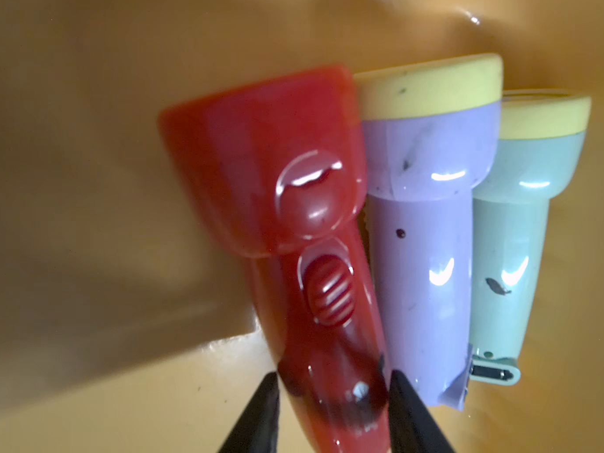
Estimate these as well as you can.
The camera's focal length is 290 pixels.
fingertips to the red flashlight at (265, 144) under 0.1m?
Yes.
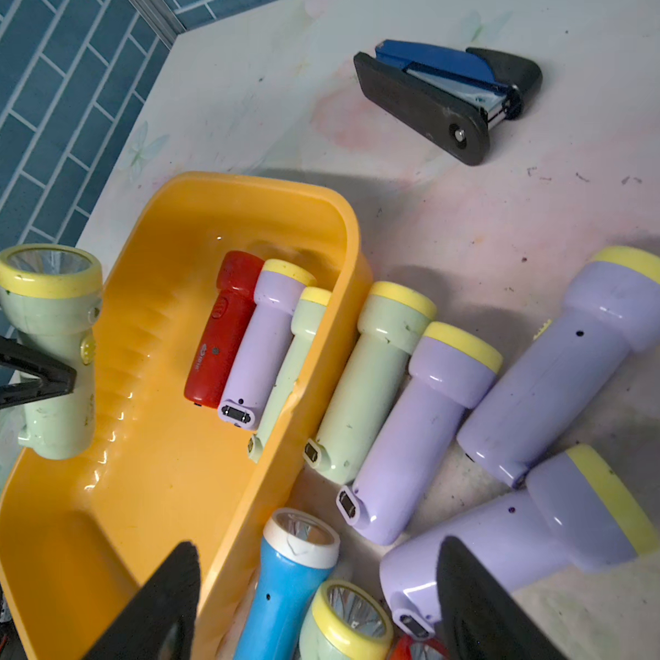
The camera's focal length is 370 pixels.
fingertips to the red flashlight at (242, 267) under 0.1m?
No.
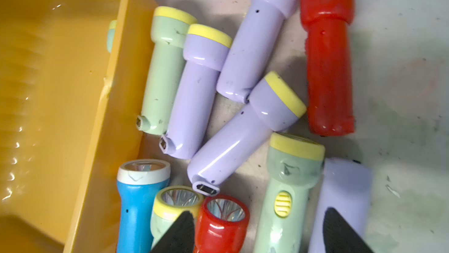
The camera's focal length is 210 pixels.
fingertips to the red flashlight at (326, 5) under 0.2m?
Yes.
